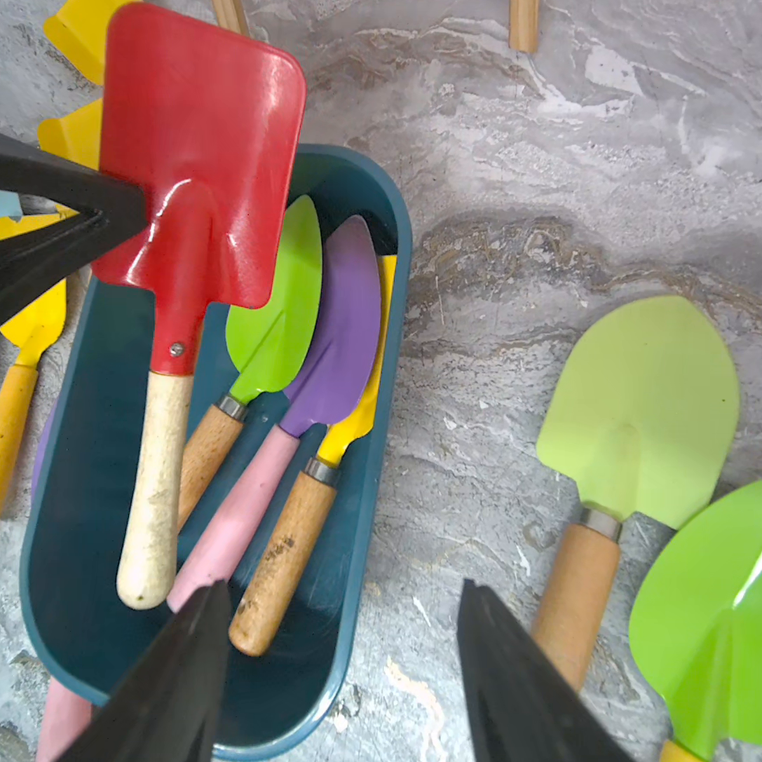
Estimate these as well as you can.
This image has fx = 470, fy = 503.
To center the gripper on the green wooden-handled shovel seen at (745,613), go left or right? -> Right, I think.
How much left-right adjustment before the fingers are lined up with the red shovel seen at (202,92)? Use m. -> From here, 0.052 m left.
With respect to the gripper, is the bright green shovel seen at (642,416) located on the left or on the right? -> Right.
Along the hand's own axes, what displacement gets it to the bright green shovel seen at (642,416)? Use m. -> Move the gripper 0.139 m right, 0.041 m down and 0.123 m forward.
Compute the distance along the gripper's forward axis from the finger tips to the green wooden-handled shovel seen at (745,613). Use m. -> About 0.067 m, forward only.
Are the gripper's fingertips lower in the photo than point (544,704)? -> No.
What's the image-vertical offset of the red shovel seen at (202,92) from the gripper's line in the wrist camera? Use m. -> 0.087 m up.
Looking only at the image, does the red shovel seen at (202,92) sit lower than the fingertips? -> No.
